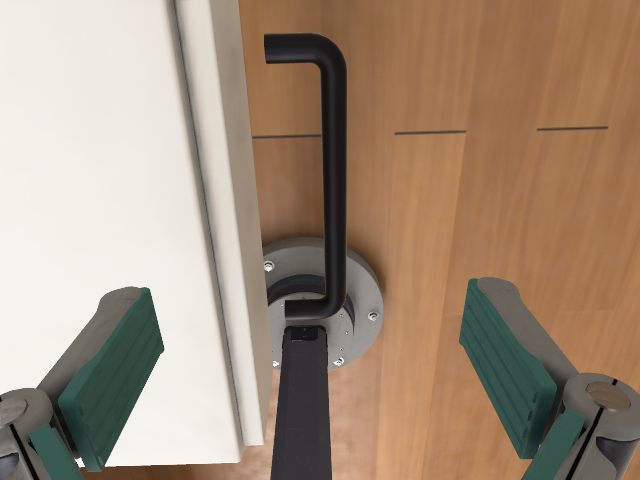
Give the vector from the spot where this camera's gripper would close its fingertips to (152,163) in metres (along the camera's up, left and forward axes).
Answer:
(0.057, 0.072, 0.054)

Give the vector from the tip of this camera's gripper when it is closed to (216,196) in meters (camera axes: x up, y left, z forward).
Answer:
(0.044, 0.048, 0.072)

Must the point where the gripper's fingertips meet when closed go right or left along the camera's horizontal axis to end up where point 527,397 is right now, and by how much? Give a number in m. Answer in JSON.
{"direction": "right", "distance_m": 0.050}

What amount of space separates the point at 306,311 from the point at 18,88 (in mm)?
189

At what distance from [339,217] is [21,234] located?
16.1 centimetres

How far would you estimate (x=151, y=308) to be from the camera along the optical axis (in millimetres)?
128

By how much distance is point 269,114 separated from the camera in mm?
809

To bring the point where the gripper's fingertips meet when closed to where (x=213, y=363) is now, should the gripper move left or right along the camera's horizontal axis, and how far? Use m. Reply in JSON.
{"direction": "left", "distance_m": 0.058}

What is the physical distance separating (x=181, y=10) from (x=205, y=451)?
254 millimetres

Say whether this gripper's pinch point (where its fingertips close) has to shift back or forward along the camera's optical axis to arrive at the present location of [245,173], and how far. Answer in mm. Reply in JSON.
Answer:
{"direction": "forward", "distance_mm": 107}

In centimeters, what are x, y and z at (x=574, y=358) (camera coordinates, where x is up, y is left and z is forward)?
(-30.8, -66.1, 109.7)

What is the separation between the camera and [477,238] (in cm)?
93.5

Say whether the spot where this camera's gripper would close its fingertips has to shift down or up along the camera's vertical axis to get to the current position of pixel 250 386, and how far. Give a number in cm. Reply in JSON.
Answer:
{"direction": "down", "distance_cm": 6.8}

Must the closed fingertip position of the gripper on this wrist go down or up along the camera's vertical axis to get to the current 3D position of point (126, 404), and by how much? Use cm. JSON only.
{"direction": "down", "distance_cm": 2.0}

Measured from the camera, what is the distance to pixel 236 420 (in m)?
0.270

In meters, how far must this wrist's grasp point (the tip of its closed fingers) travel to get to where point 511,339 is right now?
0.059

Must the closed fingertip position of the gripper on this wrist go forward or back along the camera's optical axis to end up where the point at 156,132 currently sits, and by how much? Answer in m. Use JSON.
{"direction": "forward", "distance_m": 0.048}

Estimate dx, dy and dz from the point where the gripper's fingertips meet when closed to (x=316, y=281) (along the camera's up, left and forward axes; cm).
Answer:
(-6.5, 0.4, 76.4)

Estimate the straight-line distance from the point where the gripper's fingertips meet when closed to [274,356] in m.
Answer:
0.842

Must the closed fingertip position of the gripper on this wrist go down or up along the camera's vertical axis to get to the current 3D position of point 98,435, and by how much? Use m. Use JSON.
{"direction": "down", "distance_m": 0.022}
